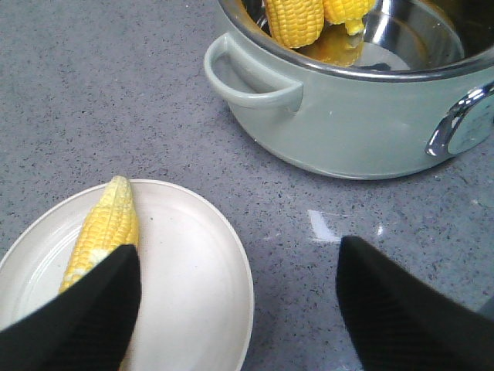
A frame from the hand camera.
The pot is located 0.163 m from the end effector's fingertips.
